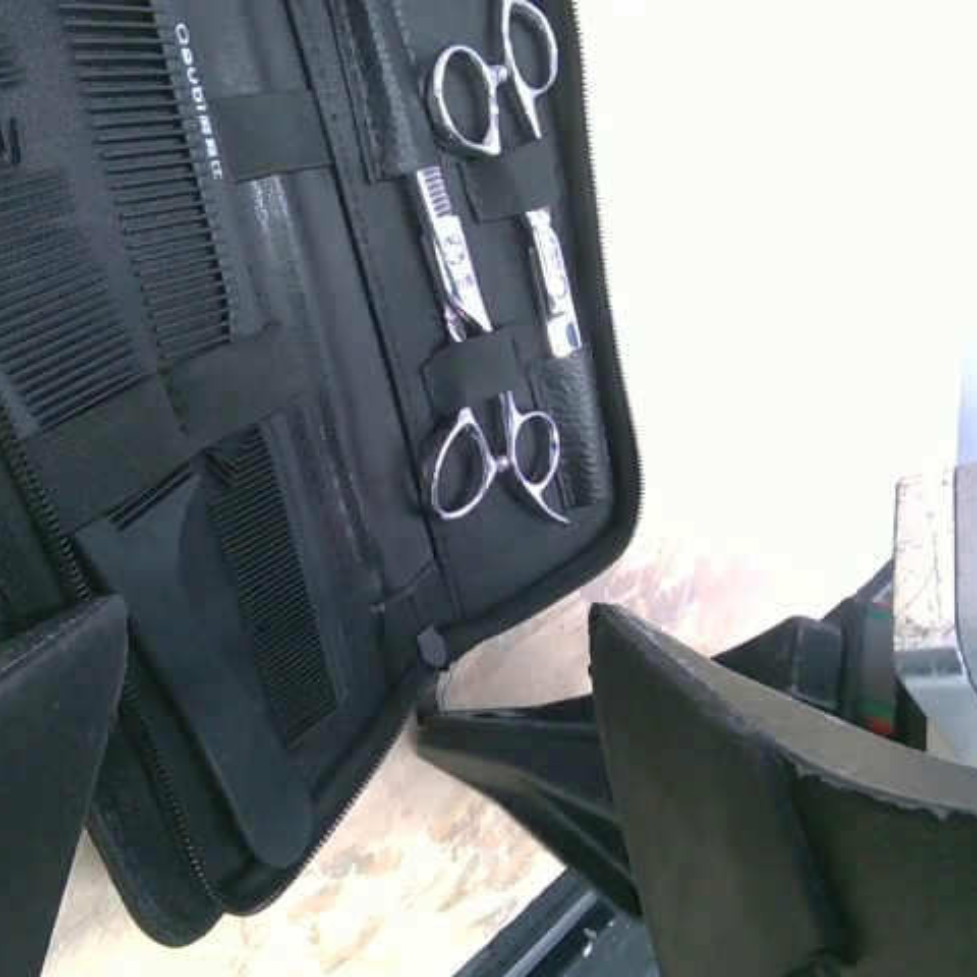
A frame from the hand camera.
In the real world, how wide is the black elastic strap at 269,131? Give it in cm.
~1.7 cm.
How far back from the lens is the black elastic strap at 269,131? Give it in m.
~0.182 m.
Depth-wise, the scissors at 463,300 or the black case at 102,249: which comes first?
The black case.
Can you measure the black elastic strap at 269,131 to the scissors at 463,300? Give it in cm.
~6.9 cm.
